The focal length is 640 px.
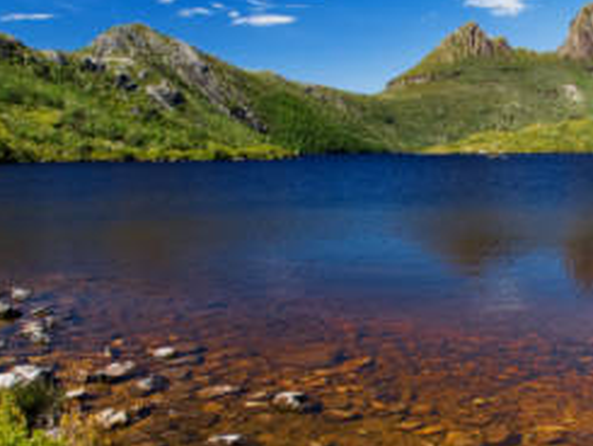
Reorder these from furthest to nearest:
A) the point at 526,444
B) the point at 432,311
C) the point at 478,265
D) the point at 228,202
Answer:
the point at 228,202, the point at 478,265, the point at 432,311, the point at 526,444

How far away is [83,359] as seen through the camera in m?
21.1

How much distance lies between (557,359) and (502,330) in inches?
135

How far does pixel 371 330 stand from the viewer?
22.0m

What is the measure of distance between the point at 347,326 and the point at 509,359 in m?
6.71

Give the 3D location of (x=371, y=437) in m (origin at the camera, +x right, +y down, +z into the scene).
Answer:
(1.64, 4.43, 13.68)

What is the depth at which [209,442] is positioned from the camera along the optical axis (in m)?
14.2

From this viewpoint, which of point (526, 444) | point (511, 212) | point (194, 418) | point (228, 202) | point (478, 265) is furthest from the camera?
point (228, 202)

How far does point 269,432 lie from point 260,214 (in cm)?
5230

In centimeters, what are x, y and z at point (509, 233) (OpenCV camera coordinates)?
(1524, 93, 4457)

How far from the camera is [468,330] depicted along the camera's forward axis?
20906mm

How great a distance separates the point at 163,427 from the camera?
49.9 feet

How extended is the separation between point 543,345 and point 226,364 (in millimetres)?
9107

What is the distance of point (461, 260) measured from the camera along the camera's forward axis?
34.6 m

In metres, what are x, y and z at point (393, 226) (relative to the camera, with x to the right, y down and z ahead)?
(7.90, 0.37, 51.81)

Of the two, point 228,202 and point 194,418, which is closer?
point 194,418

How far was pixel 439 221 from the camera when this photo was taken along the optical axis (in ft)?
177

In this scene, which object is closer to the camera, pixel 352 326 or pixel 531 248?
pixel 352 326

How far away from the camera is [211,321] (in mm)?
25157

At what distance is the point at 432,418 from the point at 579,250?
25329 mm

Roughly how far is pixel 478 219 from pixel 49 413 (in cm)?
4417

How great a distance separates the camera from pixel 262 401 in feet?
53.6

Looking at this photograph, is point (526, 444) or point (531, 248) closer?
point (526, 444)
